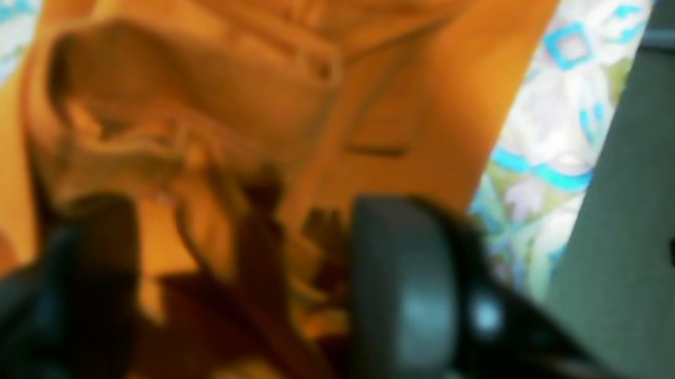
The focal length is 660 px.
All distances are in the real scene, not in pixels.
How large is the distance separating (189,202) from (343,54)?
5.2 cm

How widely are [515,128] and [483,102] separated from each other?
18 mm

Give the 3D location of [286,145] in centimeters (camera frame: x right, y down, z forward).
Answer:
(-1.3, -1.0, 16.1)

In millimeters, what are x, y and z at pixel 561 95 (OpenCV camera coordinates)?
(67, -27, 214)

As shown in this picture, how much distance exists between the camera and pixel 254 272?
0.513ft

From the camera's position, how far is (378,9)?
16.5 cm

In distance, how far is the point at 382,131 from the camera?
183 millimetres

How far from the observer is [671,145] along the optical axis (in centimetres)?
129.6

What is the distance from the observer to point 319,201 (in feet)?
0.57

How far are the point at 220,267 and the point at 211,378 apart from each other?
0.087ft

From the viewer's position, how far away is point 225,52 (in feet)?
0.50

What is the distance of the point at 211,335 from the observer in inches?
5.96

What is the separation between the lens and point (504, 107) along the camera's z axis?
201 millimetres

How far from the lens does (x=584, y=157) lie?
218mm

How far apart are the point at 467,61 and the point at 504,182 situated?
0.04 m

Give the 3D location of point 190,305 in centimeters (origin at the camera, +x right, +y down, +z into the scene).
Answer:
(-3.5, 2.8, 15.2)
